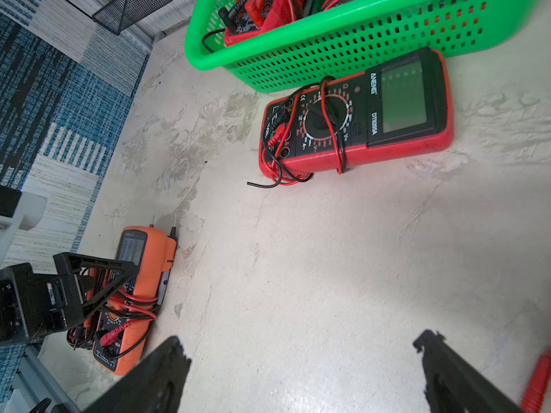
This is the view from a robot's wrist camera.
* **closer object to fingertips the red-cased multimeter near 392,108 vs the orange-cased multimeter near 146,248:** the red-cased multimeter
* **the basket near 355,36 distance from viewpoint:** 0.216 meters
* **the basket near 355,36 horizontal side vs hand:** right
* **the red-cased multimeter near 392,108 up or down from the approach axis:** up
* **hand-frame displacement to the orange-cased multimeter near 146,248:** left: 0.206 meters / down: 0.096 meters / forward: 0.206 meters
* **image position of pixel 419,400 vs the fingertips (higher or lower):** lower
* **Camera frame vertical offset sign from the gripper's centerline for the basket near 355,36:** up
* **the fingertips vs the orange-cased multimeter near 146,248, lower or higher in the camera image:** lower
